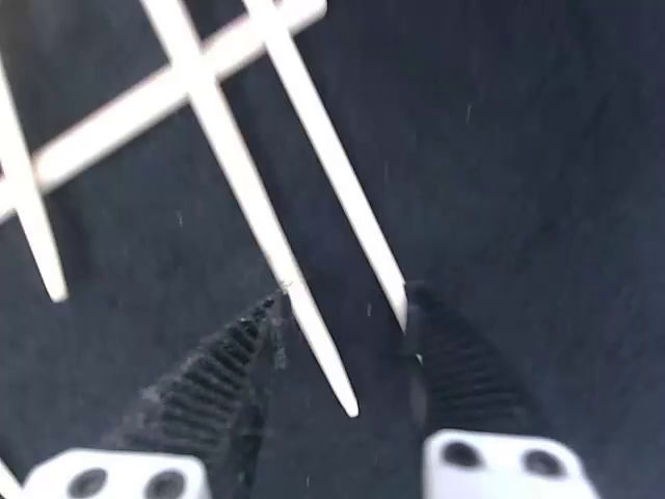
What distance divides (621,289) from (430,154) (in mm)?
86

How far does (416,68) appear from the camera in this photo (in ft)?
0.43

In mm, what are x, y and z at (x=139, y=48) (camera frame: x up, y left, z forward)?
(49, 47, 118)

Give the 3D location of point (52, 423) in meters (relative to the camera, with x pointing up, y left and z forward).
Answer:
(-0.054, 0.083, 0.142)

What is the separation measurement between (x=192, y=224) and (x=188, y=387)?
0.168 ft

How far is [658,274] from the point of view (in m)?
0.16

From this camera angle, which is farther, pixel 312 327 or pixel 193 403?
pixel 312 327

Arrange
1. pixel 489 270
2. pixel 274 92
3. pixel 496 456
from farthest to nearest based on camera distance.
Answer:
pixel 489 270, pixel 274 92, pixel 496 456

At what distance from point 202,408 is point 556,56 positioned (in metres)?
0.13

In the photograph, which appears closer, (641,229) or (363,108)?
(363,108)

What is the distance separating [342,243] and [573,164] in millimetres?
75

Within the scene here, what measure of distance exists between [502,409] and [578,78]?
10.2cm

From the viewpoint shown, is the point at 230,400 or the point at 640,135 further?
the point at 640,135

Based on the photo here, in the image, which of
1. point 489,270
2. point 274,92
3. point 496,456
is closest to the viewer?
point 496,456

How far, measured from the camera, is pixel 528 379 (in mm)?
168

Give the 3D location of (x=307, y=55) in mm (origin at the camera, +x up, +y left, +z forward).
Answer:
(49, 5, 125)

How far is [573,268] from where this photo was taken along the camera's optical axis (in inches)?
6.19

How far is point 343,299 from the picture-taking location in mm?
148

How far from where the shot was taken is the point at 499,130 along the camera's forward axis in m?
0.14

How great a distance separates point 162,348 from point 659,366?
0.581 feet

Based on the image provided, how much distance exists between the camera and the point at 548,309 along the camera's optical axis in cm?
16.0

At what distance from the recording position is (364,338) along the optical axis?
153 mm

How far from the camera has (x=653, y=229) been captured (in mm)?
157
